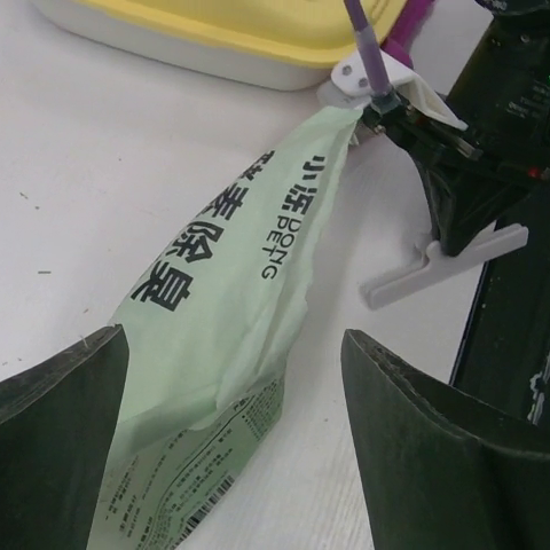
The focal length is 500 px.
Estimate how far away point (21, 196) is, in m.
0.445
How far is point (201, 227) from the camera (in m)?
0.235
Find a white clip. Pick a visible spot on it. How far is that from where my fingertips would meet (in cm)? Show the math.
Where the fingertips would meet: at (234, 335), depth ≈ 14.9 cm
White clip: at (403, 281), depth ≈ 41.7 cm
Ahead = object depth - fingertip depth = 41.7 - 14.9 = 26.8 cm
Right of the fingertips ≈ 13.3 cm
Down from the fingertips ≈ -1.6 cm
Straight-line distance = sqrt(ahead^2 + right^2 + down^2) = sqrt(26.8^2 + 13.3^2 + (-1.6)^2) = 30.0 cm
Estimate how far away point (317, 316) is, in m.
0.415
